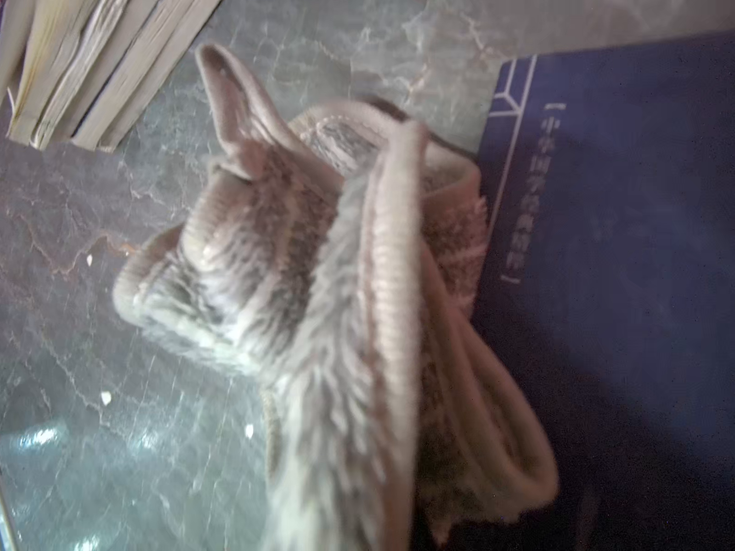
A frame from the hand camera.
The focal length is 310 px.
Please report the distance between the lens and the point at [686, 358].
7 cm

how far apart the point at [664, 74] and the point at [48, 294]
32 cm

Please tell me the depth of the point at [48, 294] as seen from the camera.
20 cm

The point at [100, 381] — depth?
17 cm

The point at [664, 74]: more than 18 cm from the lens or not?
nope

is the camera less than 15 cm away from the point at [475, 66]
yep

